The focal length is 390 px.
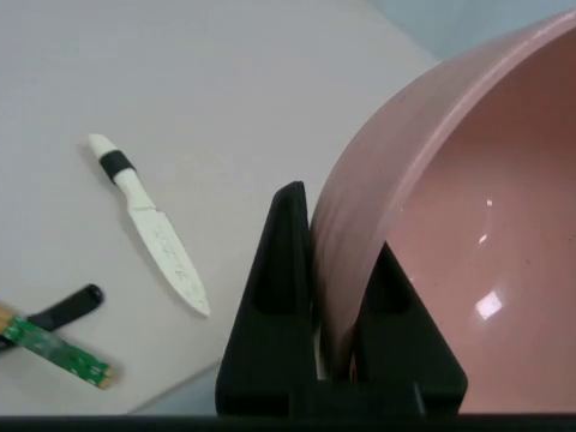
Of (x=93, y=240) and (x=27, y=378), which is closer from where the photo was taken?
(x=27, y=378)

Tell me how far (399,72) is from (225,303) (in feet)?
1.700

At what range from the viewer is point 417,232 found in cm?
14.2

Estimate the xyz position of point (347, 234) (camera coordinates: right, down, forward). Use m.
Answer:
(0.012, 0.004, 0.078)

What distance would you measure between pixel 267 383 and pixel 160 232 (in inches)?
11.10

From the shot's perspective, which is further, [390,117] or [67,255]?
[67,255]

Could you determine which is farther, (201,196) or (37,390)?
(201,196)

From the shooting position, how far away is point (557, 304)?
15.1 centimetres

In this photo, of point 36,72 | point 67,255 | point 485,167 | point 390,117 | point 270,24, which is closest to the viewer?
point 390,117

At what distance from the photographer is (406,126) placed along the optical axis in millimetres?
79

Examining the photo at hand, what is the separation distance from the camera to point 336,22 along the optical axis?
722 millimetres

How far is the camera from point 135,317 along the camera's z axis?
28.6 centimetres

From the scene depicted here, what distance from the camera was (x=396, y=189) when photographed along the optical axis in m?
0.069

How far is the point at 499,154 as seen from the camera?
13.8 cm

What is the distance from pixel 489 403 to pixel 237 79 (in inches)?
18.35

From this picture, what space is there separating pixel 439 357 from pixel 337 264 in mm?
24

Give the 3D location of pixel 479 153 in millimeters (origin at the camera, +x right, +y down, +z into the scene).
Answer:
(66, -22, 136)

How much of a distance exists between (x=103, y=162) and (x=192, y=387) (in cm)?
21.0

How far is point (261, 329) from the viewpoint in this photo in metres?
0.073

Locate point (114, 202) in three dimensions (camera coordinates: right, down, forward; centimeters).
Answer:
(-15.1, -1.2, 34.3)

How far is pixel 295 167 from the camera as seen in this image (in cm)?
43.6

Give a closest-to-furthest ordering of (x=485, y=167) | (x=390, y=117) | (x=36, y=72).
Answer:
(x=390, y=117), (x=485, y=167), (x=36, y=72)

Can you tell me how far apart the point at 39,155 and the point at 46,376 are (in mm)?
201
